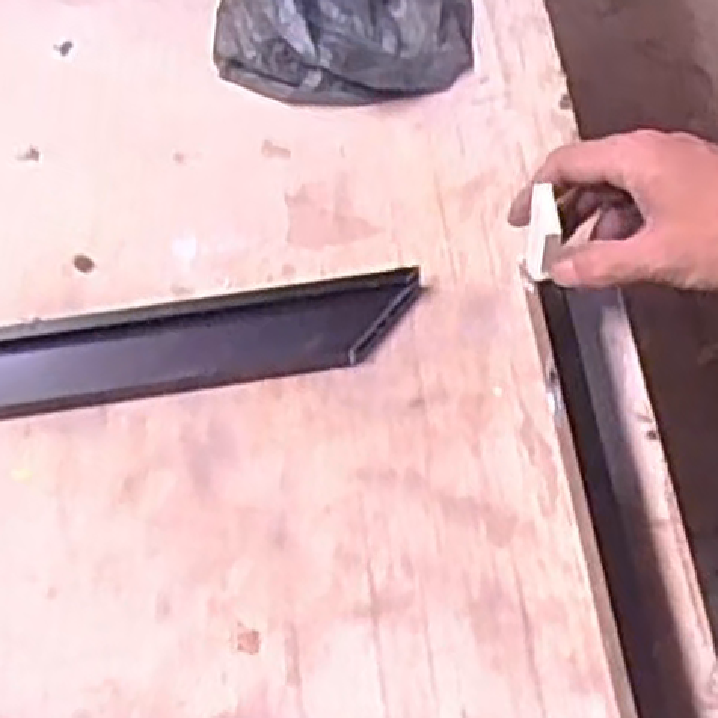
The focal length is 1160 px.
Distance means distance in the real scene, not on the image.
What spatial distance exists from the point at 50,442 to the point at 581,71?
154.0 cm

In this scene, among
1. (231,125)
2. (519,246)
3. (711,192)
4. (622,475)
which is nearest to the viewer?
(711,192)

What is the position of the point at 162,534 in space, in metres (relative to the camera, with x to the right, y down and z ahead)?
(-0.098, 0.088, 0.593)

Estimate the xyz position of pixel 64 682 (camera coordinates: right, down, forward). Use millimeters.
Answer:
(-135, 149, 554)

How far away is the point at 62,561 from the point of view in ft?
1.93

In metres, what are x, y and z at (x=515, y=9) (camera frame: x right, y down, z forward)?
(0.102, -0.228, 0.745)

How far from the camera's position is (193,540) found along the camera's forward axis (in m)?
0.59

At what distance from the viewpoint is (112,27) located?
765 mm

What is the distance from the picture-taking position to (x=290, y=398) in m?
0.62

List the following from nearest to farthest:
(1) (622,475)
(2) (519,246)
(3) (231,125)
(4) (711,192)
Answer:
(4) (711,192)
(1) (622,475)
(2) (519,246)
(3) (231,125)

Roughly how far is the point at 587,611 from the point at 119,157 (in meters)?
0.39

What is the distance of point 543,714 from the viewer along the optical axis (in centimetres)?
53.0

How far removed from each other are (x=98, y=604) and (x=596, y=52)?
1625mm

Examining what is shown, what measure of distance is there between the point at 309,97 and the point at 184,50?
0.10 metres

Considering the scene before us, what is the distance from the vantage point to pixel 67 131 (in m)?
0.72

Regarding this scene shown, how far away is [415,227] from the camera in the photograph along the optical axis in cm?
67.5

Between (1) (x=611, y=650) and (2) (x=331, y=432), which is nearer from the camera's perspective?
(1) (x=611, y=650)

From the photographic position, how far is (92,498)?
0.60m

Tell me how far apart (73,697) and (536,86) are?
43.9cm

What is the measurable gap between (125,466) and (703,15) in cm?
148.2

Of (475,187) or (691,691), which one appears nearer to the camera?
(691,691)

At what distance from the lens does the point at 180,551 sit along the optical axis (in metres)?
0.59
